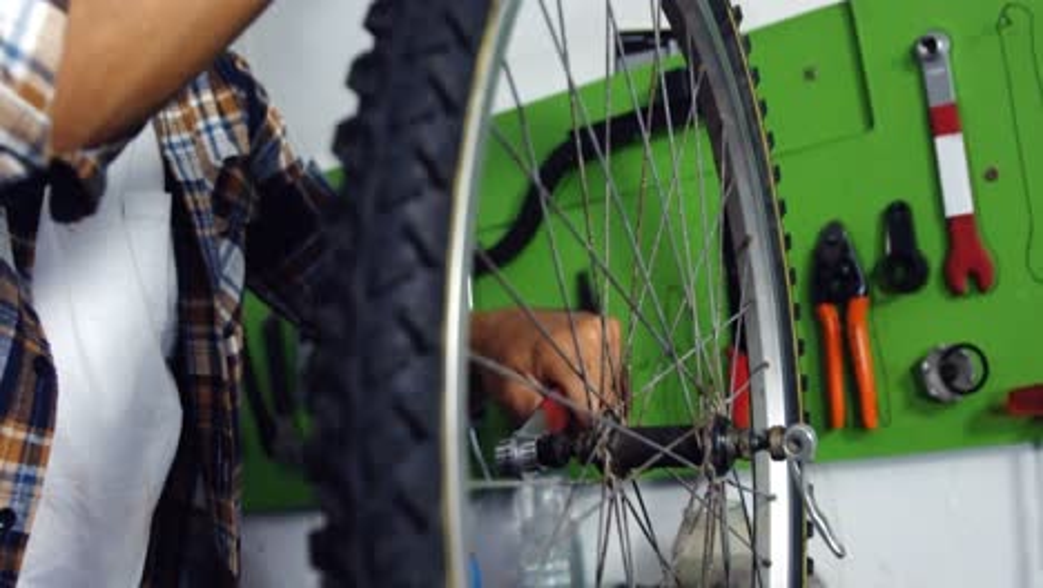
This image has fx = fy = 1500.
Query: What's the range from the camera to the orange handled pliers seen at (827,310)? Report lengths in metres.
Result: 1.35 metres.
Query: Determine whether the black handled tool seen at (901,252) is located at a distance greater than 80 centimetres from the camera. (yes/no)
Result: Yes.
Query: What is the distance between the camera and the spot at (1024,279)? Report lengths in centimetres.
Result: 130 centimetres.
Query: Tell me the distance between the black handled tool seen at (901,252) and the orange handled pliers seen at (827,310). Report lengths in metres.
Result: 0.08 metres.
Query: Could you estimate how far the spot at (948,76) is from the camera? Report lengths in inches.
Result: 52 inches.
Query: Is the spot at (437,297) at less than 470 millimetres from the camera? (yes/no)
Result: No.
